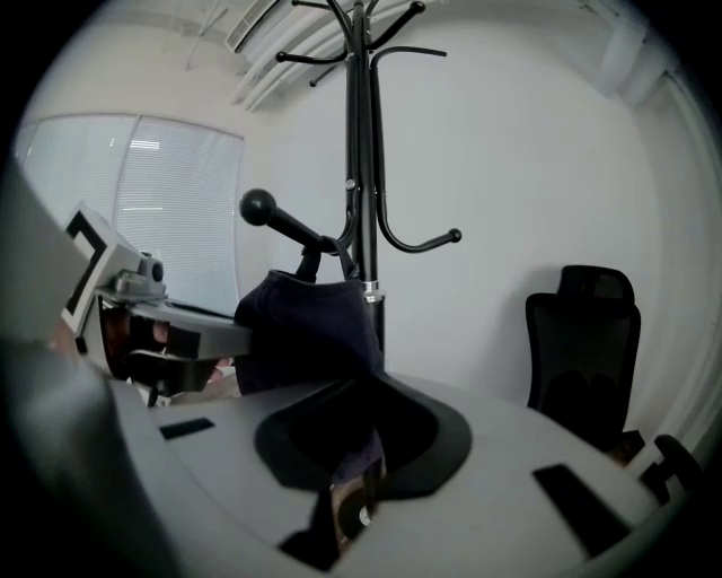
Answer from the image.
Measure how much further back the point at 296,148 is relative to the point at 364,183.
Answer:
1.009 metres
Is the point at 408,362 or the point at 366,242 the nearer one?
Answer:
The point at 366,242
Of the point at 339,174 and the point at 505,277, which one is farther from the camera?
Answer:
The point at 339,174
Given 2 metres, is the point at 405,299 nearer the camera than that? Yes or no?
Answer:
Yes
